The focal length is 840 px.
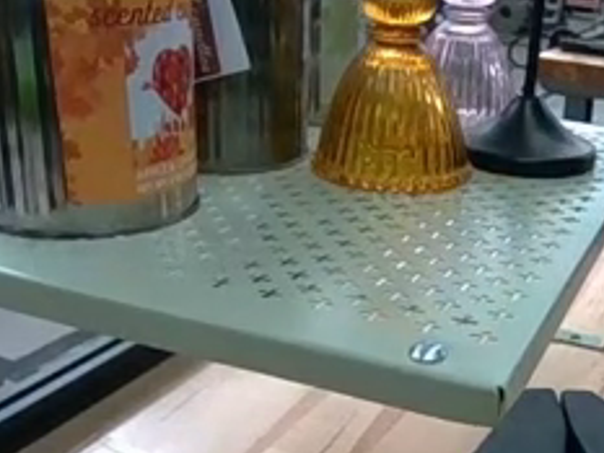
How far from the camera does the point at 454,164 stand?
349 mm

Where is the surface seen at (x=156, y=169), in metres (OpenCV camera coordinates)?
(-0.045, -0.018, 0.290)

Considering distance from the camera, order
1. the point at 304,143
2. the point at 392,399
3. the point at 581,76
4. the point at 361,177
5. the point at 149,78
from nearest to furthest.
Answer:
1. the point at 392,399
2. the point at 149,78
3. the point at 361,177
4. the point at 304,143
5. the point at 581,76

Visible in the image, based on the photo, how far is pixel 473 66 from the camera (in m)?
0.417

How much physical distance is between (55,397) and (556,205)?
0.845ft

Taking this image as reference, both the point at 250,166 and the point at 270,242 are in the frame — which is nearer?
the point at 270,242

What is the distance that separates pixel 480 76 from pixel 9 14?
22.8 centimetres

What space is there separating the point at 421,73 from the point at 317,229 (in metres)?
0.093

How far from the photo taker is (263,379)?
0.457m

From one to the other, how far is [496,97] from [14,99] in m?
0.233

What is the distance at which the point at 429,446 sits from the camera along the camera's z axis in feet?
1.297

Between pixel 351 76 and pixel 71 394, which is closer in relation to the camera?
pixel 351 76

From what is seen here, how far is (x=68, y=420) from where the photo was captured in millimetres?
428

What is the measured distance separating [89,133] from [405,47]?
0.134 m

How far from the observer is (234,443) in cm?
40.3

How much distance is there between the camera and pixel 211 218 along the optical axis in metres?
0.303

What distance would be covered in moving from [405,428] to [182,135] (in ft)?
0.635

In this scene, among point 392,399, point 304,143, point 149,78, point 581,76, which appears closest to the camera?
point 392,399

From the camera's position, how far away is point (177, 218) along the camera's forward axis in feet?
0.990

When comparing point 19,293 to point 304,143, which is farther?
point 304,143

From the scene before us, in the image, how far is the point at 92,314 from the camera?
24.3 cm

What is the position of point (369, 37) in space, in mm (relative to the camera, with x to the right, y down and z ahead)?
(29, -77, 350)

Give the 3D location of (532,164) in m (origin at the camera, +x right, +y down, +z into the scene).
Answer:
(0.101, -0.028, 0.359)
